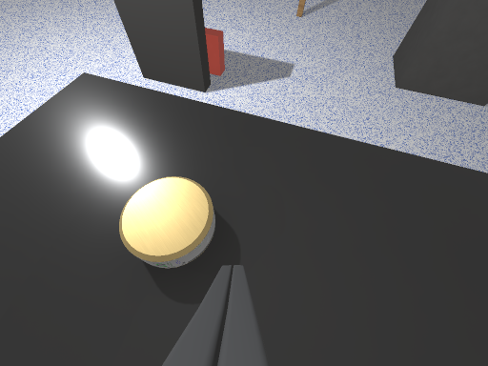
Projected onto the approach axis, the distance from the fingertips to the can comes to 70 mm.
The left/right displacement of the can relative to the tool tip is 63 mm left.
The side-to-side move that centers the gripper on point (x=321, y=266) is 81 mm right.
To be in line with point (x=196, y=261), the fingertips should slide 41 mm left.
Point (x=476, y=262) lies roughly 260 mm from the fingertips.
